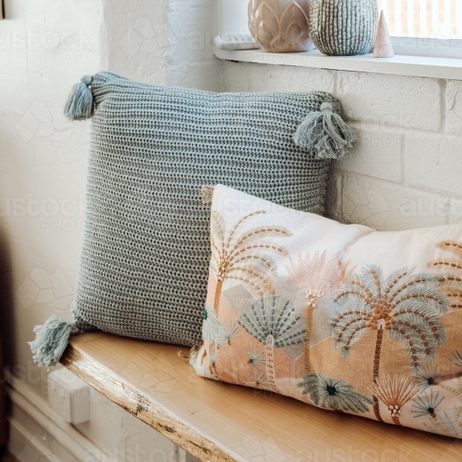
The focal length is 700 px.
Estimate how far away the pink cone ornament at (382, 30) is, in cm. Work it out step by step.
Edges: (383, 10), (383, 57)
Actual size ≈ 7.1 cm
Apparent size = 57 − 10 = 47 px
Depth = focal length × actual size / apparent size = 700 × 7.1 / 47 = 105.7 cm
